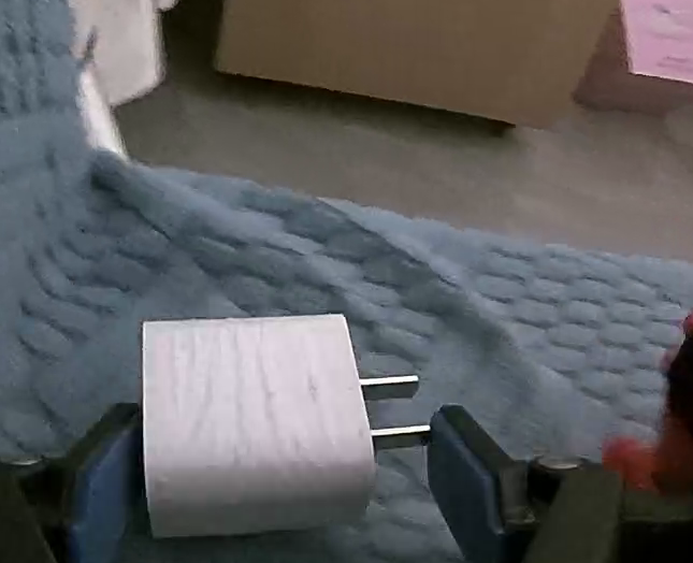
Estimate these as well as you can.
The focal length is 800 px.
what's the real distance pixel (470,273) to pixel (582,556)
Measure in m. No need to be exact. 0.15m.
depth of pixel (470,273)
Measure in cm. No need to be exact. 23cm.
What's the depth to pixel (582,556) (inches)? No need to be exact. 3in.
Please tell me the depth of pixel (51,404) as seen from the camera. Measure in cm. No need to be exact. 18cm.
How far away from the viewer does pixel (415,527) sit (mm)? 178mm.
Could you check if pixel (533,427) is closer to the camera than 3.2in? No.
